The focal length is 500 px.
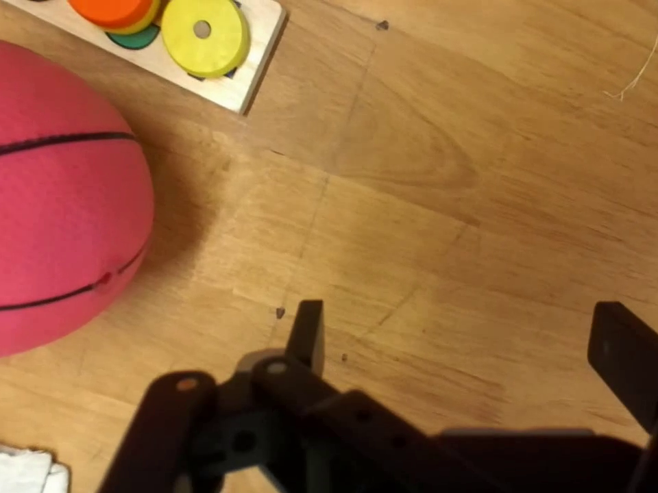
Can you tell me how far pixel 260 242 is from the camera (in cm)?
26.0

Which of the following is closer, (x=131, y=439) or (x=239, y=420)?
(x=131, y=439)

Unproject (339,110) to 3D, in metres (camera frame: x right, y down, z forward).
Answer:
(0.006, -0.067, 0.247)

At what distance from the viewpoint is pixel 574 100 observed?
0.793ft

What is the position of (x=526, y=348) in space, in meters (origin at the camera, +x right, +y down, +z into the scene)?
(0.107, 0.055, 0.265)

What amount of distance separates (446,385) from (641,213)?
0.14 m

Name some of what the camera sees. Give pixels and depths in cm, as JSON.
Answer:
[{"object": "disc-laden board", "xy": [245, 77], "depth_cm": 23.5}, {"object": "worktop", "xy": [506, 185], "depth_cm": 25.0}, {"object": "pink ball", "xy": [27, 205], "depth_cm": 16.3}]

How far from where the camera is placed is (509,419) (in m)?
0.27

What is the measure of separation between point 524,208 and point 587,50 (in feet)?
0.27

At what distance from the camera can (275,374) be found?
11.2cm

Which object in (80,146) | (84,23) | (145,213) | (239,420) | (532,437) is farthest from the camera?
(84,23)

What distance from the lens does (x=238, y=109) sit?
23.8 centimetres

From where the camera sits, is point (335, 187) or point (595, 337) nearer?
point (595, 337)

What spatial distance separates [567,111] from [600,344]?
139 mm

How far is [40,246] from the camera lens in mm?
167

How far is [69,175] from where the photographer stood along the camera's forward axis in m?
0.17

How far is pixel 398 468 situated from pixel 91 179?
14.9 centimetres

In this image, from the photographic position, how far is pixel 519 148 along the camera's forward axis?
247 millimetres
